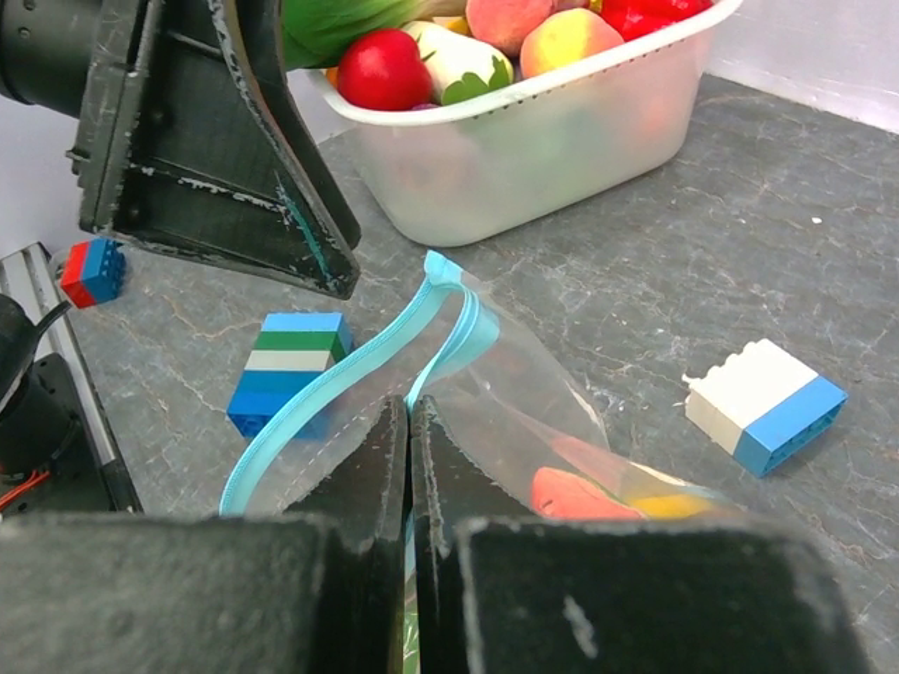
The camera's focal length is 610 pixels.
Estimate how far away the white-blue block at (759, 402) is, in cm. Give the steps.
Physical size ≈ 7.1 cm
Endpoints: (722, 446), (797, 360)
Size in the image = sqrt((797 - 722)^2 + (446 - 360)^2) = 114 px
Distance = focal length * physical size / size in the image = 610 * 7.1 / 114 = 38.0 cm
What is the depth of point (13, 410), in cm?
41.0
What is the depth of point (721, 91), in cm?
63.8
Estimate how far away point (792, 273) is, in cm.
45.9
